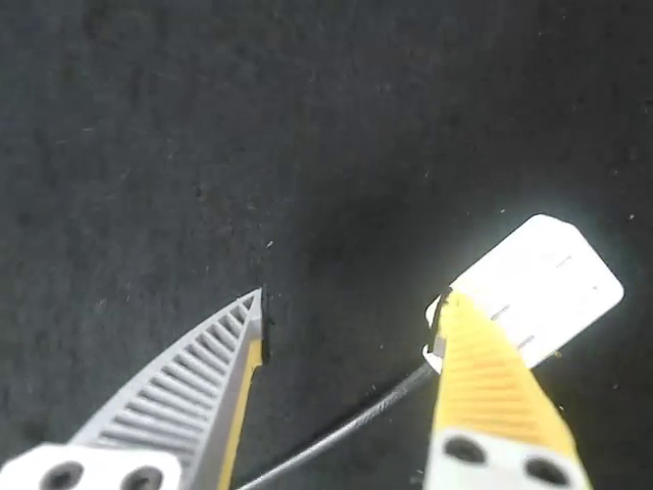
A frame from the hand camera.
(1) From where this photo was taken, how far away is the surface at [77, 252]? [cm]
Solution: The camera is separated from the surface at [77, 252] by 14.6cm.
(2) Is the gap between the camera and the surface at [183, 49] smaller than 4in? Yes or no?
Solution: no
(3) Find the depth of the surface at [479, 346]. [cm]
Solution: The surface at [479, 346] has a depth from the camera of 9.9cm.
